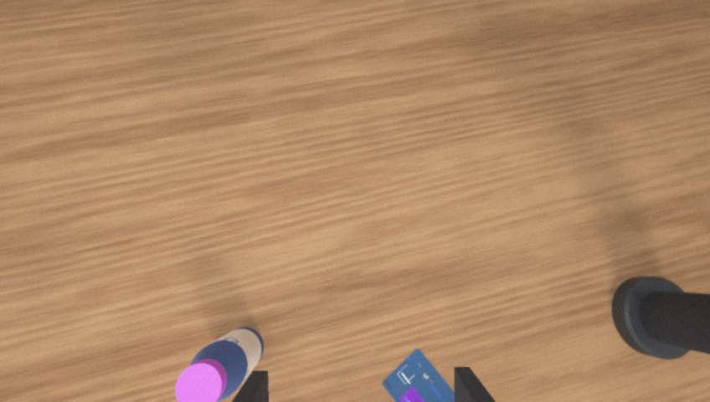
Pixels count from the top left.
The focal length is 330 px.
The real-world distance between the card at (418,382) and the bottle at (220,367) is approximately 21.5 cm.
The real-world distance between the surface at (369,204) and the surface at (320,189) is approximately 6.1 cm.
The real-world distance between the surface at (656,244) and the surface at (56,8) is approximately 80.5 cm.
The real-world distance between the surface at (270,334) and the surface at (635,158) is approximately 51.0 cm.
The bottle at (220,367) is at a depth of 23.8 cm.
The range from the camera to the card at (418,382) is 35.5 cm.
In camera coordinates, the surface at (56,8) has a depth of 41.5 cm.
